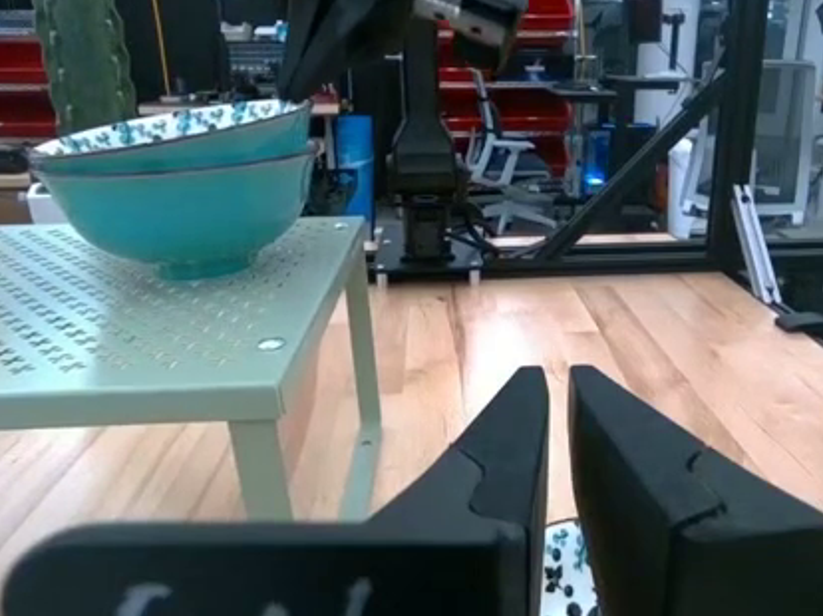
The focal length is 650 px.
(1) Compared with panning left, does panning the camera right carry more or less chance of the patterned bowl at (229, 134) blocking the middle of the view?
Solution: Less.
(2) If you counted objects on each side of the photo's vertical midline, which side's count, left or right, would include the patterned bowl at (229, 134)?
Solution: Left.
